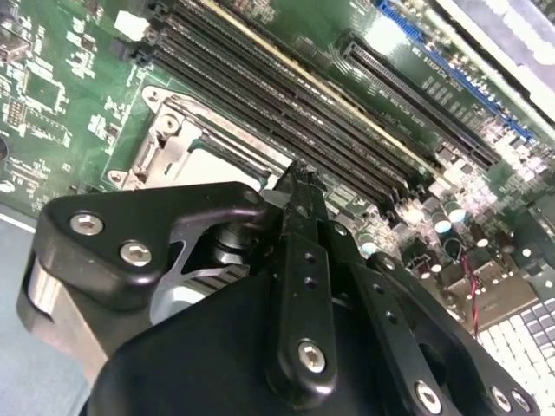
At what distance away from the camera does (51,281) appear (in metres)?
0.069

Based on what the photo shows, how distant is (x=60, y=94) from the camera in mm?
161

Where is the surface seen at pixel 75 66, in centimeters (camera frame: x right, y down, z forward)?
(-9.0, -6.3, 15.3)

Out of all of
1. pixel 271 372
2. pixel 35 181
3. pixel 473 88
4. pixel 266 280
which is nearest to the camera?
pixel 271 372

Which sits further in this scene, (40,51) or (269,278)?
(40,51)

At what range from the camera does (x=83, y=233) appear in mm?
67

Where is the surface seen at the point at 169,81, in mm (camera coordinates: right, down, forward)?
(-48, -56, 154)

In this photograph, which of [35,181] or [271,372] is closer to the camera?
[271,372]

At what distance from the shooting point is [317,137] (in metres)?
0.163

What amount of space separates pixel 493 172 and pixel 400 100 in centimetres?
6.9

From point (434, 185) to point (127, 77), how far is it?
151 mm

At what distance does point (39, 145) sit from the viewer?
180 mm

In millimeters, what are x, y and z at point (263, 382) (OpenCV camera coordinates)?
(-2, 31, 61)

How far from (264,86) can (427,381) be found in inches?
4.92

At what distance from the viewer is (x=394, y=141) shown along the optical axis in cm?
16.3

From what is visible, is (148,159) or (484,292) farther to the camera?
(484,292)

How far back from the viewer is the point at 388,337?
2.93 inches

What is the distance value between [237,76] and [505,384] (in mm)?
139

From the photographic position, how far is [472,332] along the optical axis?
0.636 ft

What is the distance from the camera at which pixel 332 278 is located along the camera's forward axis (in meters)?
0.104

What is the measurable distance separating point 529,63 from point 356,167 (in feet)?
0.317

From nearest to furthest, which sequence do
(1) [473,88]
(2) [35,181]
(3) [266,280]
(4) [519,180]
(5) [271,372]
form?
(5) [271,372]
(3) [266,280]
(1) [473,88]
(4) [519,180]
(2) [35,181]

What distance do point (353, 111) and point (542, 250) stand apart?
126 millimetres
